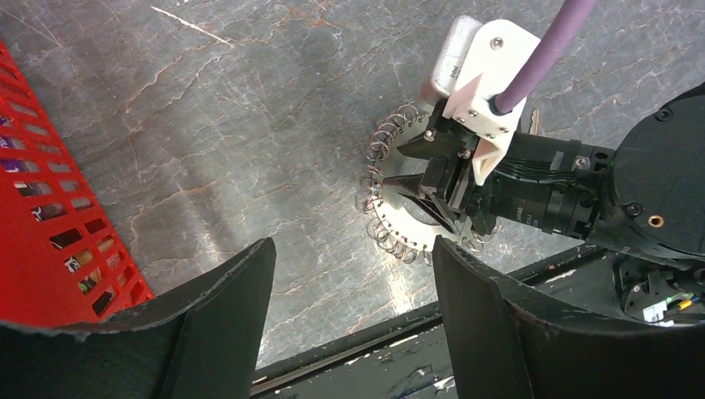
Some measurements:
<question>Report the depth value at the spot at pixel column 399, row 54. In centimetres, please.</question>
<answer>Close to 34.6 centimetres.</answer>
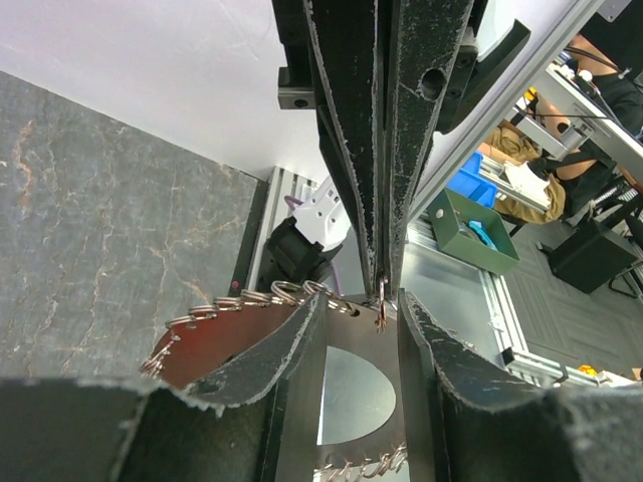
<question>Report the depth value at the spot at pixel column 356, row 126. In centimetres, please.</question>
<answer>Close to 13.9 centimetres.</answer>
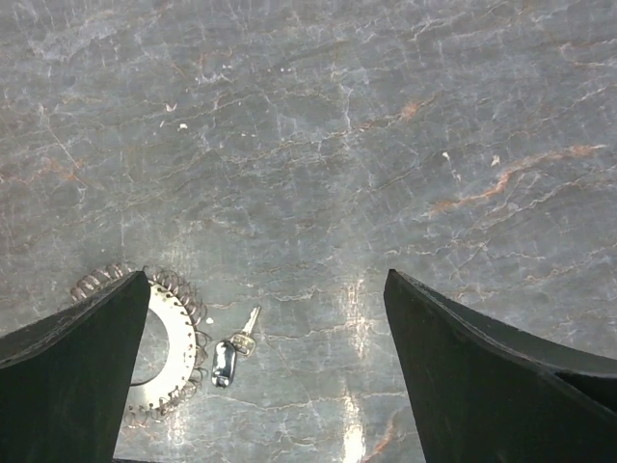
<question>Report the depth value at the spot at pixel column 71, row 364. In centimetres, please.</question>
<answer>Close to 8.9 centimetres.</answer>
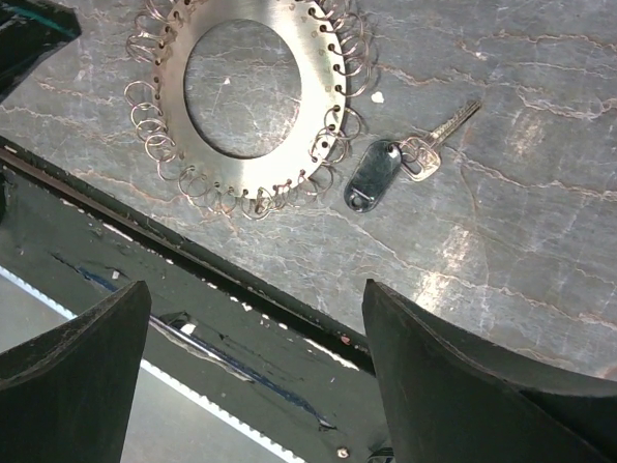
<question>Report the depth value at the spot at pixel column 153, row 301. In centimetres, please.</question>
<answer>Close to 37.6 centimetres.</answer>
